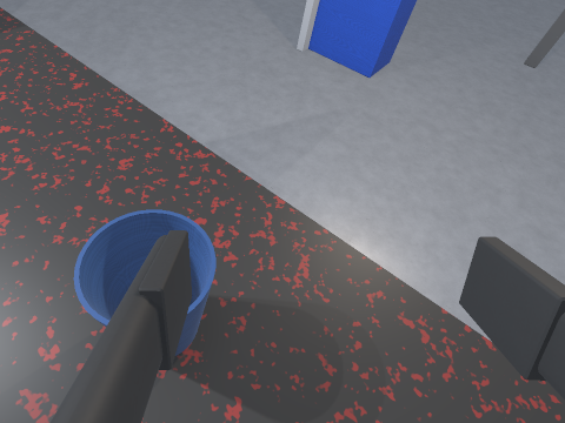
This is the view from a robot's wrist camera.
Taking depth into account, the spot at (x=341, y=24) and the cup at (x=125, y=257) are 1.85 metres apart.
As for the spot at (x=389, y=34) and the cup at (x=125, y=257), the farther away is the spot at (x=389, y=34).
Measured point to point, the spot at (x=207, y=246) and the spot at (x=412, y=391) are 0.22 metres apart.
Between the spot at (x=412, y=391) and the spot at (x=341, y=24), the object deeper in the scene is the spot at (x=341, y=24).
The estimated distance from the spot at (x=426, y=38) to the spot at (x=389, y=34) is 0.76 metres.
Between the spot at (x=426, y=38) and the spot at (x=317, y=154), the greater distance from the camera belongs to the spot at (x=426, y=38).
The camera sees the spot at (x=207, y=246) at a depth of 0.23 metres.
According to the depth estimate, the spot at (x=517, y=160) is 1.60 metres from the camera.
